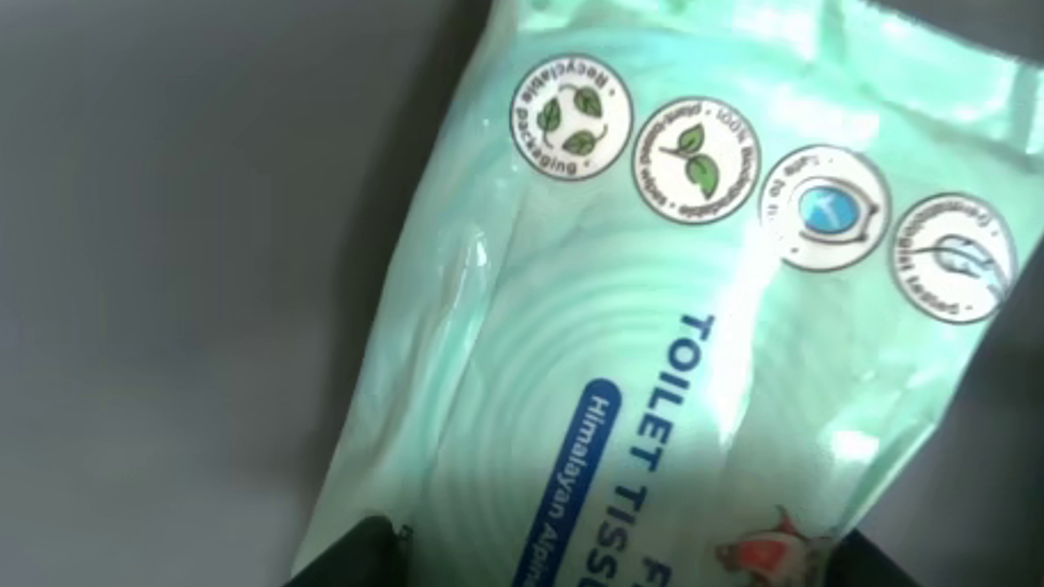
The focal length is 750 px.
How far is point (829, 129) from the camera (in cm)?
8.2
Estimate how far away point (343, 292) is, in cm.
12.0
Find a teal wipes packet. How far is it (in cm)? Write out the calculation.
Location: (751, 179)
Opposite edges: (394, 260), (913, 450)
Span in the image = √((913 − 394)² + (450 − 260)²) = 553 px
Real span ≈ 6.3 cm
Depth = focal length × real span ÷ span in the image = 750 × 6.3 ÷ 553 = 8.5 cm
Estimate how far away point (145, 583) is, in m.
0.120
